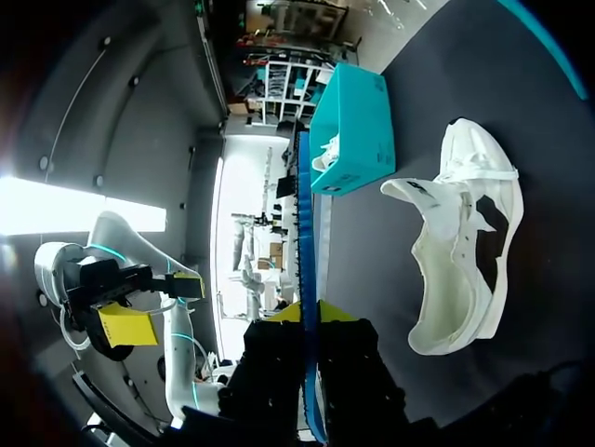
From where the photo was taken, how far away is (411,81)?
30.1cm

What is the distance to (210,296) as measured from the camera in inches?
173.97

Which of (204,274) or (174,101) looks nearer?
(174,101)

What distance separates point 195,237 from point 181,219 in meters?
0.607

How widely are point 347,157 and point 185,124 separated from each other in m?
4.906

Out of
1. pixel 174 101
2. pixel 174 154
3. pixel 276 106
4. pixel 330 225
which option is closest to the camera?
pixel 330 225

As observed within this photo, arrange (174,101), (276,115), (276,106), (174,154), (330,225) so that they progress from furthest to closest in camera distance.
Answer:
(276,115) → (276,106) → (174,154) → (174,101) → (330,225)

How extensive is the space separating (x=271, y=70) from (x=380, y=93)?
10.459 feet

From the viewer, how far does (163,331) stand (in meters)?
2.783

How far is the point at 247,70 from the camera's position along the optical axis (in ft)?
7.545

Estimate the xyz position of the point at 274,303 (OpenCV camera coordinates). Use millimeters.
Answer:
(-905, 1778, 4427)

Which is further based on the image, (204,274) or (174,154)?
(204,274)

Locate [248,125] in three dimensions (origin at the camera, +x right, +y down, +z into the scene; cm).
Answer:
(-168.8, -276.0, 447.5)

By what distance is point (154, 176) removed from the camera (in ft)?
8.943

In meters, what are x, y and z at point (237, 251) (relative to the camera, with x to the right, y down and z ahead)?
(-0.636, 0.192, 1.575)

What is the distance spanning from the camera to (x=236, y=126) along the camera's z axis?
444.6 cm

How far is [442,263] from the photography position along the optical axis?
183 millimetres

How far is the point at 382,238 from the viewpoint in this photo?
1.475ft

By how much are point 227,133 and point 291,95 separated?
2155 mm

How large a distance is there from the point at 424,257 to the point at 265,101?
4.528 meters

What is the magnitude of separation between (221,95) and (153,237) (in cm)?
351.1

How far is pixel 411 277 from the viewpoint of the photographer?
1.097 ft

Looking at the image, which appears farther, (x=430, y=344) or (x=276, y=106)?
(x=276, y=106)
